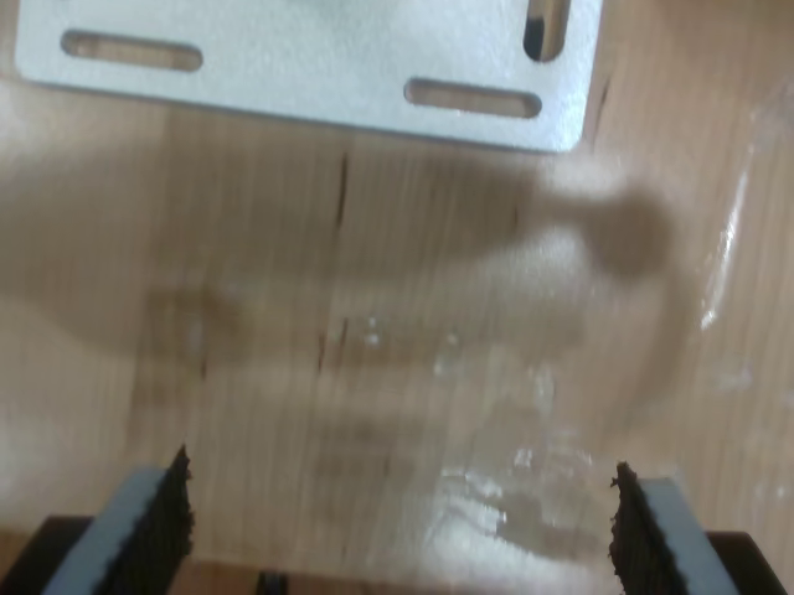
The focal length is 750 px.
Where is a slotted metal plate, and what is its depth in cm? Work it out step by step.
Location: (323, 62)
Edges: (21, 76), (591, 76)
Size in the image = 591 − 21 = 570 px
True size ≈ 12.0 cm
Depth = focal length × true size / size in the image = 750 × 12.0 / 570 = 15.8 cm
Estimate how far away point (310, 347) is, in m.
0.175
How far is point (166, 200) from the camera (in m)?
0.168
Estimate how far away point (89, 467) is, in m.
0.178
